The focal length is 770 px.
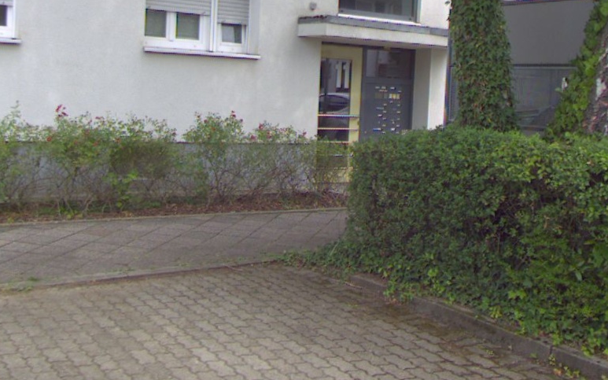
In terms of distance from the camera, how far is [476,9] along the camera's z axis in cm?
605

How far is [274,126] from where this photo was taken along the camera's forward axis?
11318mm

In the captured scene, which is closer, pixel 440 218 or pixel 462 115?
pixel 440 218

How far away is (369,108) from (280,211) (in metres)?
3.95

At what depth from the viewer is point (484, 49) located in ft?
19.9

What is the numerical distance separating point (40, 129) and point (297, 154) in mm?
3093

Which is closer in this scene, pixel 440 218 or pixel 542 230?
pixel 542 230

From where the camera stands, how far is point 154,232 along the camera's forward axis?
7.72 meters

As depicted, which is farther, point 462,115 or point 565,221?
point 462,115

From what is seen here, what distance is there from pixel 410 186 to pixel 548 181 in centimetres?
119

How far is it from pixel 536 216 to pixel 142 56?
6.49 metres

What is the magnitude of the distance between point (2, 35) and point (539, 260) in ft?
23.1

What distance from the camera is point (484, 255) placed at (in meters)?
5.50

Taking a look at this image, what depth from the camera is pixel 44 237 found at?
7151mm

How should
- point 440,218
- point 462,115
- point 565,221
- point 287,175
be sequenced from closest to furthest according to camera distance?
1. point 565,221
2. point 440,218
3. point 462,115
4. point 287,175

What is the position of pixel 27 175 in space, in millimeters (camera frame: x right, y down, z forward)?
(-3102, -147, 8538)

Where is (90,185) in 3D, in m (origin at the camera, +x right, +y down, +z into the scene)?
(-2.46, -0.06, 8.81)

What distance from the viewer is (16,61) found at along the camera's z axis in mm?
9143

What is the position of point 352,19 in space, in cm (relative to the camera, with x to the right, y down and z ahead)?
(74, -254, 1183)

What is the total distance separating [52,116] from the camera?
30.7 ft

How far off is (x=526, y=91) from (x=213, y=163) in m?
3.81

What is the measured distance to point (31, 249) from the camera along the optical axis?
6.73 meters

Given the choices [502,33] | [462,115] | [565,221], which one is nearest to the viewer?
[565,221]
